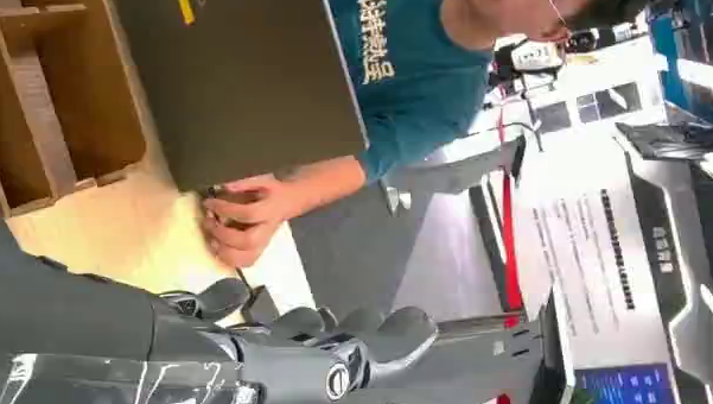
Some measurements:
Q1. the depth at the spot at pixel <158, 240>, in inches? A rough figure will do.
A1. 19

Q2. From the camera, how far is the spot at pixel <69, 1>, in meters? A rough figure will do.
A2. 0.29

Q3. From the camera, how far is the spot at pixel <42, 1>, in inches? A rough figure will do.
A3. 12

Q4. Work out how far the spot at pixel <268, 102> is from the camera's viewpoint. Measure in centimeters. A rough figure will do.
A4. 40

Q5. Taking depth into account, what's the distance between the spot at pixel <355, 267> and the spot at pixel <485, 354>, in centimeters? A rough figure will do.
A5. 123

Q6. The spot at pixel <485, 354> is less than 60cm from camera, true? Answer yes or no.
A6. No.

